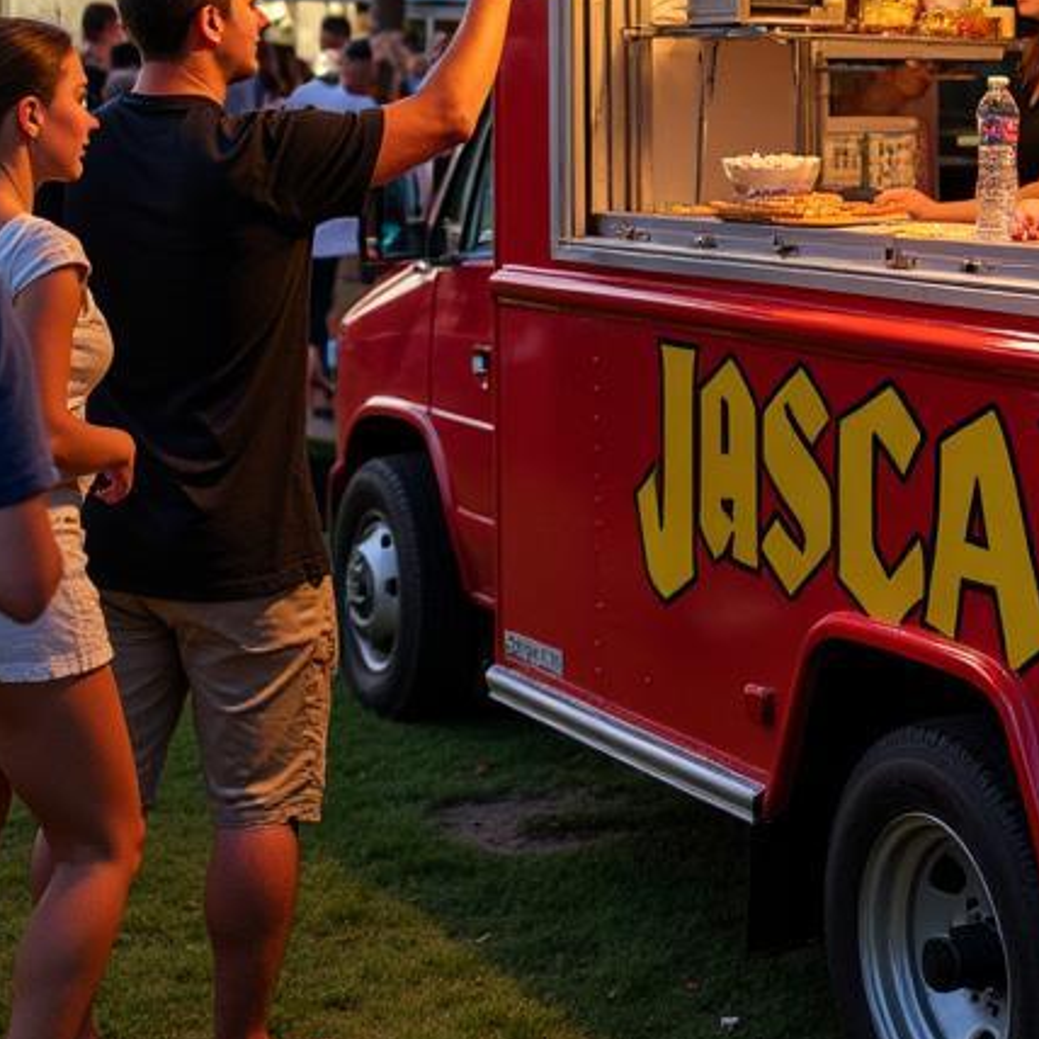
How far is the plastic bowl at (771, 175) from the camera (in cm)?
539.8
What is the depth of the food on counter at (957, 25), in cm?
626.6
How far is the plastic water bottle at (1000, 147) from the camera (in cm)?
477.3
